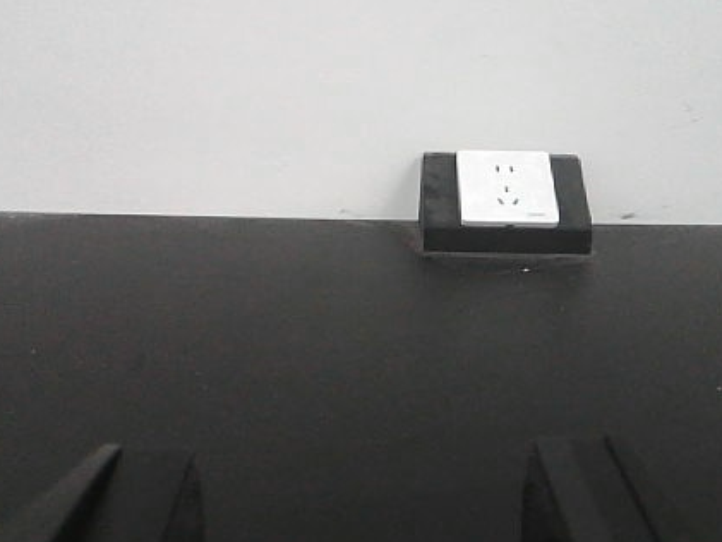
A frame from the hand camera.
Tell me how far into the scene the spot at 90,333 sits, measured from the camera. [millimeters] Maybe 569 millimeters.
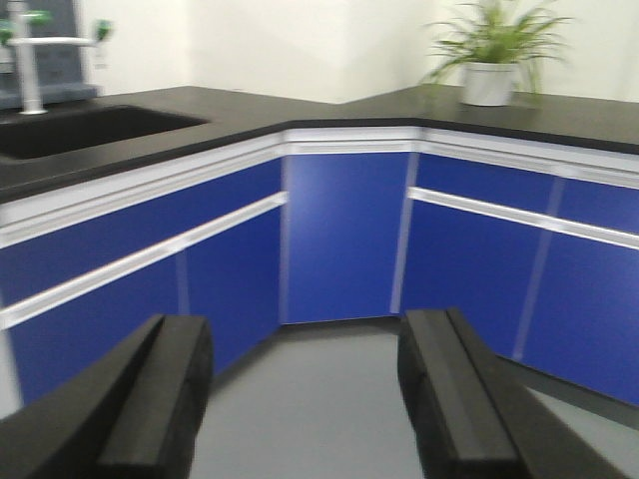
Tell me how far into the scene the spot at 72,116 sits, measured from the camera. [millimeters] Maybe 1373 millimeters.
